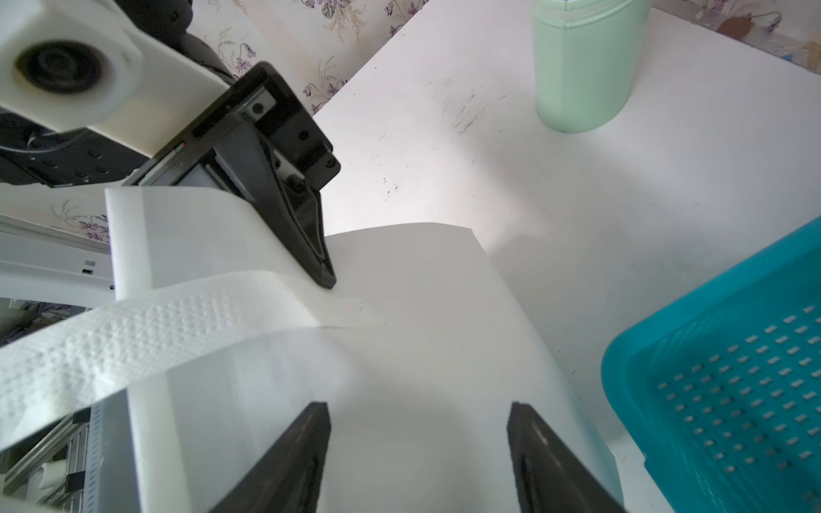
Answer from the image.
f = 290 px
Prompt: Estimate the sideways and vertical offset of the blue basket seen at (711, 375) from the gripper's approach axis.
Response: right: 25.5 cm / down: 10.9 cm

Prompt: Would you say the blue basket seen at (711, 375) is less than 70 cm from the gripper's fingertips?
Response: yes

